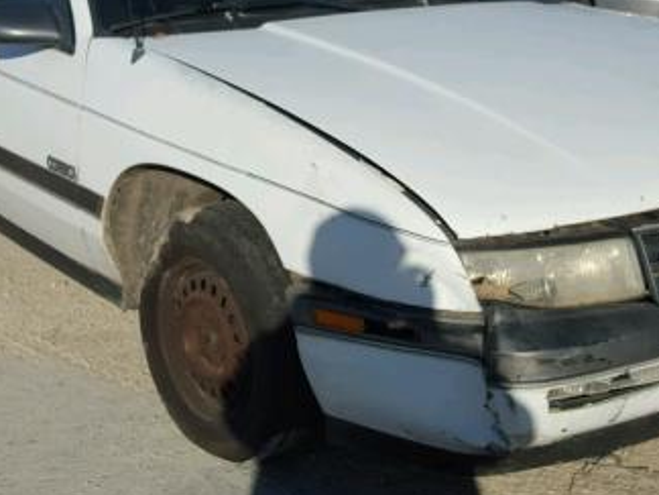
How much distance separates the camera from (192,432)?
11.6 feet

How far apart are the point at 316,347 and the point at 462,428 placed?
1.31 feet

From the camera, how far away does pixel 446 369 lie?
9.04 ft

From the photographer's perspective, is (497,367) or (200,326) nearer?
(497,367)

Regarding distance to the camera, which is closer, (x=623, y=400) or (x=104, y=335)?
(x=623, y=400)

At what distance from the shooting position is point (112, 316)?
15.3ft

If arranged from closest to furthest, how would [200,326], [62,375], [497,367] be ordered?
[497,367], [200,326], [62,375]

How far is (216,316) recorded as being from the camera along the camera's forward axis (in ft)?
10.9

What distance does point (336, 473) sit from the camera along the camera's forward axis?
3.54m

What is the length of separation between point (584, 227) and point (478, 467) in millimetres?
580

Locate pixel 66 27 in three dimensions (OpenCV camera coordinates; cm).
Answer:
(-77, -64, 383)

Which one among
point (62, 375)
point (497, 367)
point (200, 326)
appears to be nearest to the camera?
point (497, 367)

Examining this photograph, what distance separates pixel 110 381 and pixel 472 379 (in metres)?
1.72

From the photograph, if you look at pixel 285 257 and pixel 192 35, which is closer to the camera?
pixel 285 257

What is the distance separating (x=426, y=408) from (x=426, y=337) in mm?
164

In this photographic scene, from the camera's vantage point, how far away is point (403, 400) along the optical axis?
9.33ft

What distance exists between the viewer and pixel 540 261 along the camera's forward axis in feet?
9.18

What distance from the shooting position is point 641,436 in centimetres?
302

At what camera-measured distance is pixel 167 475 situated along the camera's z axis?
352 cm

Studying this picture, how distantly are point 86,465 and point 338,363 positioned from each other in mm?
1006

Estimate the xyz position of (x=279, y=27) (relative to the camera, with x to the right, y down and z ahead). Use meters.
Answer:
(-0.14, -0.63, 3.77)

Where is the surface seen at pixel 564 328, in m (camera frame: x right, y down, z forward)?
(0.49, 0.17, 2.75)

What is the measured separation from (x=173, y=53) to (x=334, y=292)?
0.98 m
